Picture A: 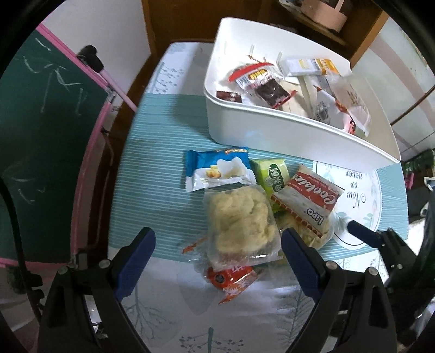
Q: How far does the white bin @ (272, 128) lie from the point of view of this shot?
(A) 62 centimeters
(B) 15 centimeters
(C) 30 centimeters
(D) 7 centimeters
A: B
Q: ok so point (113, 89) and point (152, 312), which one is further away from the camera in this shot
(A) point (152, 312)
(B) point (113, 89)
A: B
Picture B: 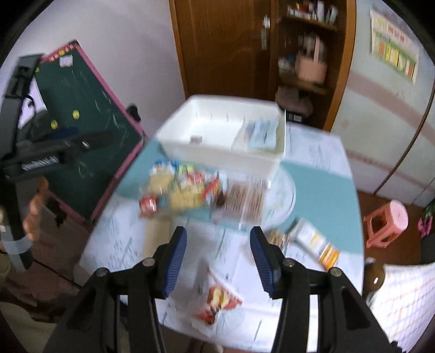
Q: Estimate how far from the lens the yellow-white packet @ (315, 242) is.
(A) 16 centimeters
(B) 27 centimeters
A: B
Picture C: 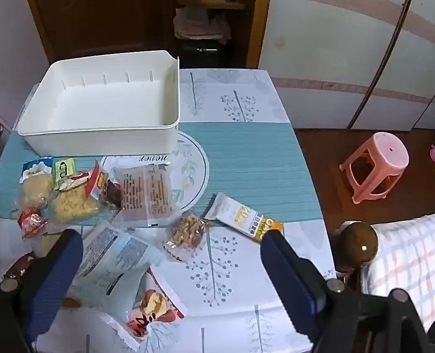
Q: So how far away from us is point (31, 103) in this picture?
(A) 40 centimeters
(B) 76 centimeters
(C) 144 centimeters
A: A
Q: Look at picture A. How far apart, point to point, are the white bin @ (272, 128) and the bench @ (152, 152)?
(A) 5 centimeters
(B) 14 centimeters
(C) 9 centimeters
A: B
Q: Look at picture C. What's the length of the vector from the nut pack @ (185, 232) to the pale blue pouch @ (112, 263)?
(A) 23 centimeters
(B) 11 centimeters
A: B
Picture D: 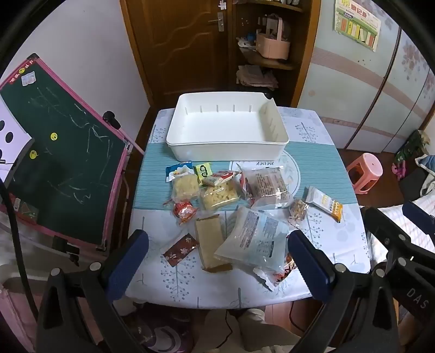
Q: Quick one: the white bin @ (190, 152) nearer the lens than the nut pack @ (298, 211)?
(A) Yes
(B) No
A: B
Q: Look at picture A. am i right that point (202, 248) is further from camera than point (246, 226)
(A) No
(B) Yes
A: B
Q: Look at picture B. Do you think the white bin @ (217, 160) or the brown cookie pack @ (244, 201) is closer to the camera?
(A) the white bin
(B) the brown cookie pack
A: B
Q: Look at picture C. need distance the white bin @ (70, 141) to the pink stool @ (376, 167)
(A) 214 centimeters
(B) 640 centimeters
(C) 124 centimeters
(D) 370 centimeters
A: C
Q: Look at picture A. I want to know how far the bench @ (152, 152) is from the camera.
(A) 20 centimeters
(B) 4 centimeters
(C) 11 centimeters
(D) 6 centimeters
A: A
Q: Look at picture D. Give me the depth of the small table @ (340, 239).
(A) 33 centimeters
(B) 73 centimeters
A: A
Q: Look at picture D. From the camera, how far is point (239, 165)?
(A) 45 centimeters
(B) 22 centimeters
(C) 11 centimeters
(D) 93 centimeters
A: A
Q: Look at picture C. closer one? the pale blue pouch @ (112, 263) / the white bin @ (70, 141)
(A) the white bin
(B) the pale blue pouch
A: B
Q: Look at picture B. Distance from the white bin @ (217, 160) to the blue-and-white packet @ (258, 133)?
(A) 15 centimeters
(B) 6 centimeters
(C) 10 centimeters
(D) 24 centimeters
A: A
